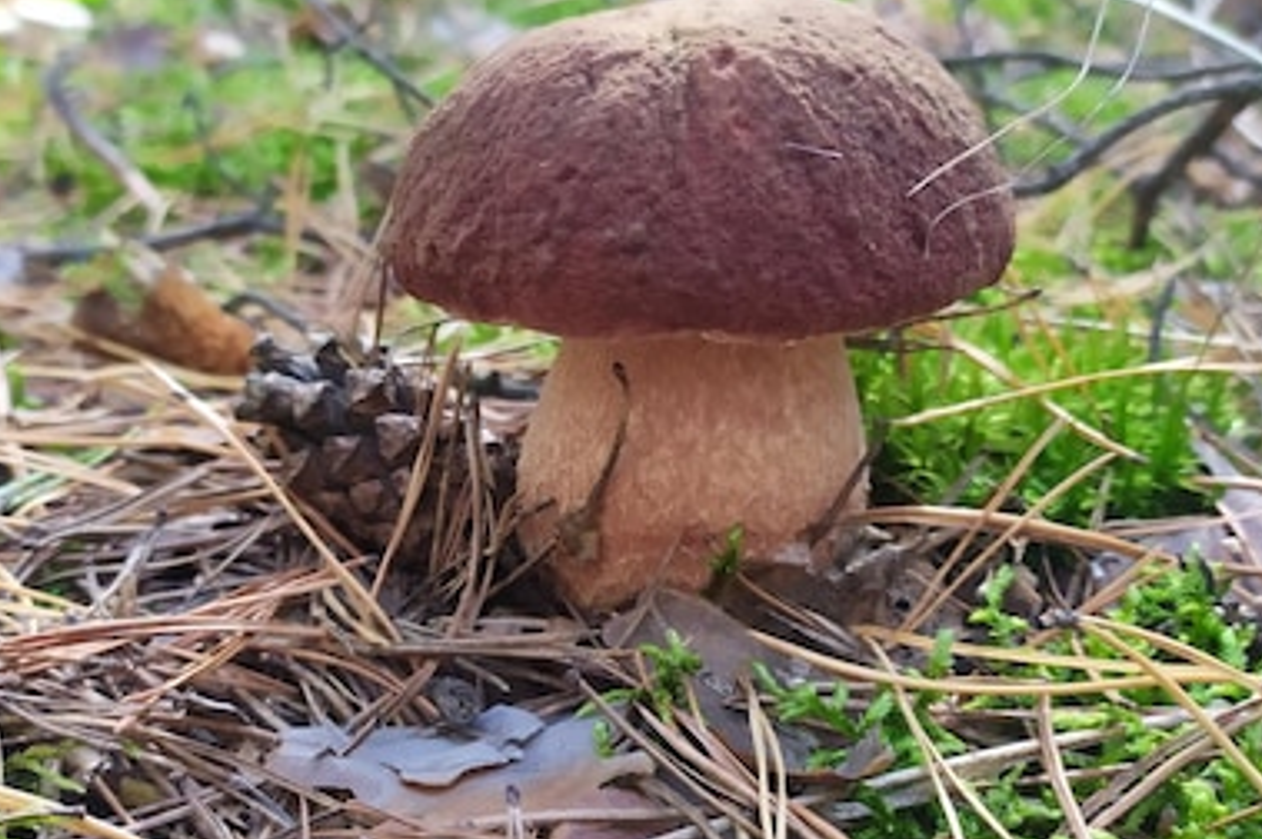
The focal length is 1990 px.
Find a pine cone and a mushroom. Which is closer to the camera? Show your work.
Pine cone: pixel (361, 441), depth ≈ 34.9 cm
Mushroom: pixel (697, 261), depth ≈ 29.0 cm
Comparison: 29.0 < 34.9
Answer: mushroom
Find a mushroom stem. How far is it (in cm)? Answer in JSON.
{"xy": [684, 457], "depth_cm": 33.0}
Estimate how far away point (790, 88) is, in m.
0.299
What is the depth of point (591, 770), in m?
0.288
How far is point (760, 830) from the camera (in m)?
0.279
